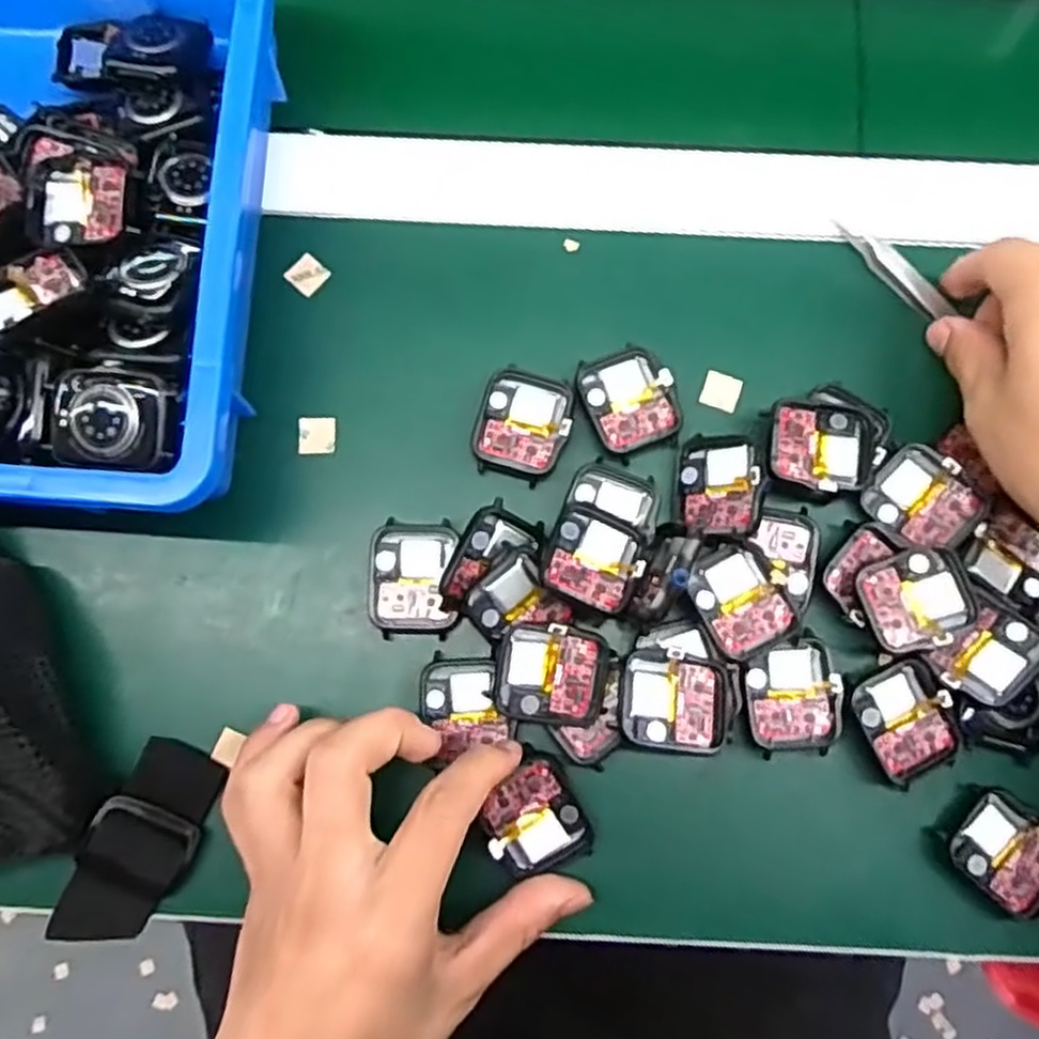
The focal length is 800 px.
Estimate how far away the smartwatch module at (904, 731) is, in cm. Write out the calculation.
Opposite edges: (878, 671), (936, 766)
Physical size ≈ 4.4 cm
Apparent size = sqrt((936 - 878)^2 + (766 - 671)^2) = 111 px
Distance from the camera = focal length * physical size / apparent size = 800 * 4.4 / 111 = 31.7 cm
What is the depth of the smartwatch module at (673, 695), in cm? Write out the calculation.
Opposite edges: (618, 703), (727, 702)
Physical size ≈ 4.3 cm
Apparent size = sqrt((727 - 618)^2 + (703 - 702)^2) = 109 px
Distance from the camera = focal length * physical size / apparent size = 800 * 4.3 / 109 = 31.6 cm
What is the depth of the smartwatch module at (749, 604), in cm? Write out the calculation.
Opposite edges: (712, 552), (769, 646)
Physical size ≈ 4.4 cm
Apparent size = sqrt((769 - 712)^2 + (646 - 552)^2) = 110 px
Distance from the camera = focal length * physical size / apparent size = 800 * 4.4 / 110 = 32.0 cm
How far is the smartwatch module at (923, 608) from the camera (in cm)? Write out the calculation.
Opposite edges: (866, 619), (968, 581)
Physical size ≈ 4.3 cm
Apparent size = sqrt((968 - 866)^2 + (619 - 581)^2) = 109 px
Distance from the camera = focal length * physical size / apparent size = 800 * 4.3 / 109 = 31.6 cm
